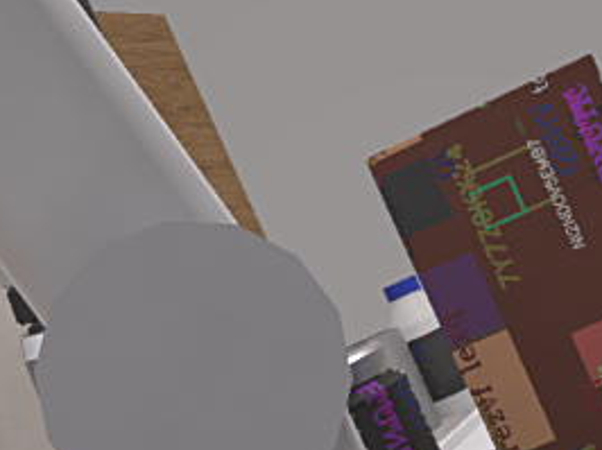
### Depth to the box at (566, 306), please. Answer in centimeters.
Around 45 centimetres.

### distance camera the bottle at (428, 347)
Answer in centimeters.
Around 97 centimetres.

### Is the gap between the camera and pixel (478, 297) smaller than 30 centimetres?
No.

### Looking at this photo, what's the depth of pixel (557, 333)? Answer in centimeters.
Around 45 centimetres.

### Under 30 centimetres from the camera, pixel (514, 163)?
No.

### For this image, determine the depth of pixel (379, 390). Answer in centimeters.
Around 57 centimetres.

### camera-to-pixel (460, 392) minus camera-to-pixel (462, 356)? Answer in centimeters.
Around 51 centimetres.

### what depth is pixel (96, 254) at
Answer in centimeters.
Around 38 centimetres.

